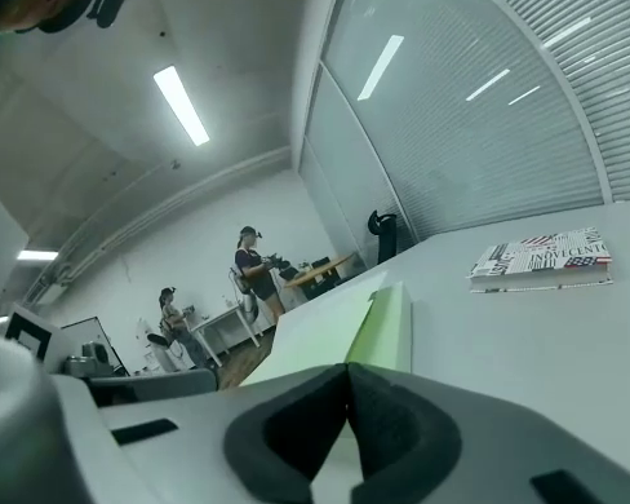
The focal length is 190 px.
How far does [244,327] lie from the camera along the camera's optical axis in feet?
10.742

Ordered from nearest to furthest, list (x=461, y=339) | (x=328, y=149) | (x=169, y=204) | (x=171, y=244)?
(x=461, y=339), (x=328, y=149), (x=169, y=204), (x=171, y=244)

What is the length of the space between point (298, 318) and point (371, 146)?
122.3 centimetres

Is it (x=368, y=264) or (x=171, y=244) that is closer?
(x=368, y=264)

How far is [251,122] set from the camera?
2617 mm

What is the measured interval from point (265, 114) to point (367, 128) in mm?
2153

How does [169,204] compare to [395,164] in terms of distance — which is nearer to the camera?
[395,164]

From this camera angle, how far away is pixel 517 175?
1.570 ft

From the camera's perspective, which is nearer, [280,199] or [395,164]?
[395,164]

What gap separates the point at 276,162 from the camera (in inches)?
138.15

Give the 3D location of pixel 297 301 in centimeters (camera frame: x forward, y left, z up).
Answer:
(341.9, 32.2, -87.9)

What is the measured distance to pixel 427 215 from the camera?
41.44 inches

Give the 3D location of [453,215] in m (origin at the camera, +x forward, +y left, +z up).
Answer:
(0.865, -0.720, 0.210)

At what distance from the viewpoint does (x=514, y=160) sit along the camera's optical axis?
467 millimetres

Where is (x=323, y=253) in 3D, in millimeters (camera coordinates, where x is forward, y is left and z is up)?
(3411, -143, -32)

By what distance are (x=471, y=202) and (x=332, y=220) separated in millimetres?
2116

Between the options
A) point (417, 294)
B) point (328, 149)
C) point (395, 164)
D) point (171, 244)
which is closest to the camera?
point (417, 294)

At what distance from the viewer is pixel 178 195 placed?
110.25 inches

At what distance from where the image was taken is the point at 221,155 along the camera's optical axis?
10.575 feet

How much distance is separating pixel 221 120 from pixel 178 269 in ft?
8.148

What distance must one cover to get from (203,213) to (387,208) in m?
3.197

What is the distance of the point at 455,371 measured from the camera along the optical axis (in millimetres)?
170

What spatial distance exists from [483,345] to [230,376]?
2.865m
